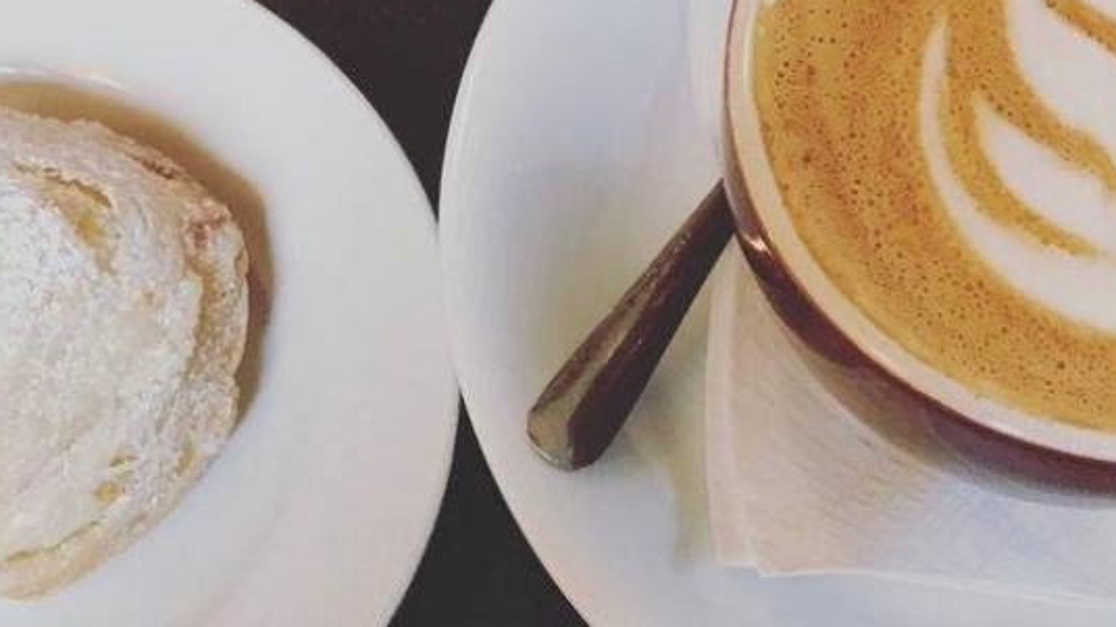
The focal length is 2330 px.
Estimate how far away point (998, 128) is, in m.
0.30
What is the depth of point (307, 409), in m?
0.37
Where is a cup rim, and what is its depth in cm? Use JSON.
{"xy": [1062, 432], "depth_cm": 28.6}
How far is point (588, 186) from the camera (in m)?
0.34
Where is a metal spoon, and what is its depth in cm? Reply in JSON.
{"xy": [627, 344], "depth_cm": 31.7}
